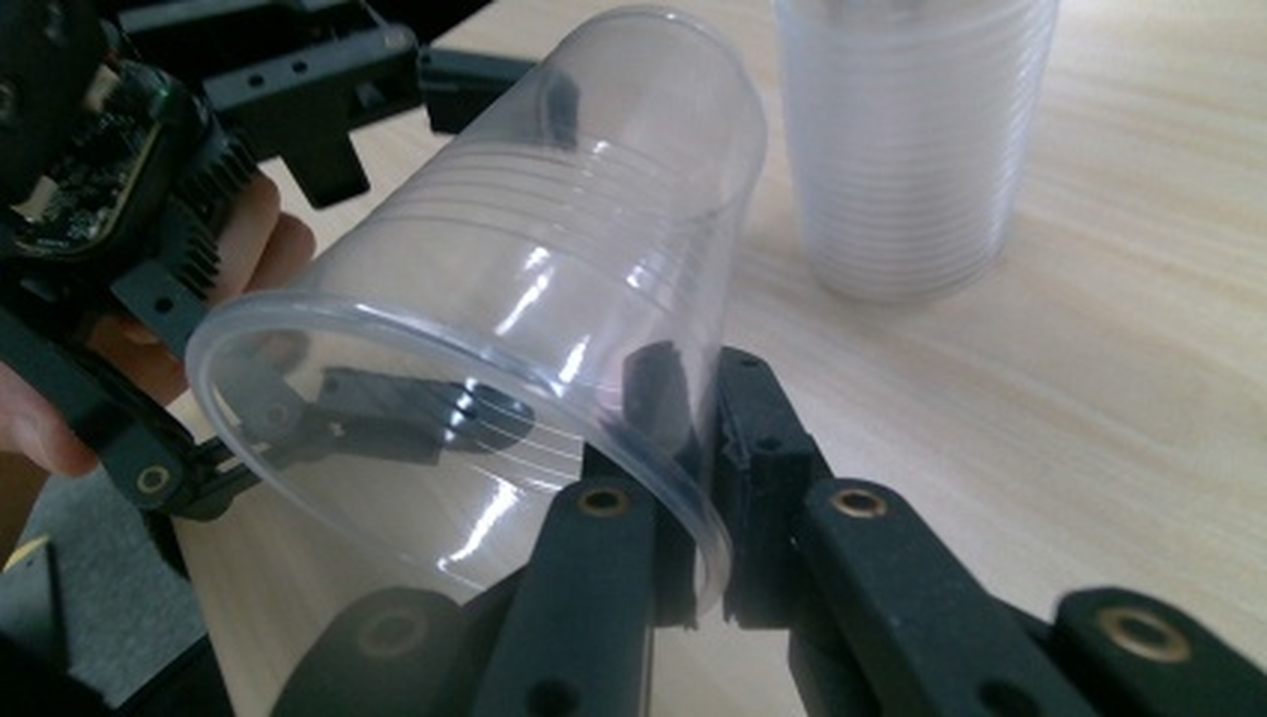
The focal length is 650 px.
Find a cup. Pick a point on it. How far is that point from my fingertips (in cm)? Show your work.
Where the fingertips would meet: at (683, 395), depth ≈ 11.2 cm
Cup: at (912, 73), depth ≈ 15.9 cm
Ahead = object depth - fingertip depth = 15.9 - 11.2 = 4.7 cm
Right of the fingertips ≈ 6.0 cm
Down from the fingertips ≈ -7.7 cm
Total distance = sqrt(ahead^2 + right^2 + down^2) = sqrt(4.7^2 + 6.0^2 + (-7.7)^2) = 10.8 cm
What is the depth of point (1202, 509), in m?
0.155
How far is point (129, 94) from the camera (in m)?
0.139
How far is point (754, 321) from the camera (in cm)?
22.9
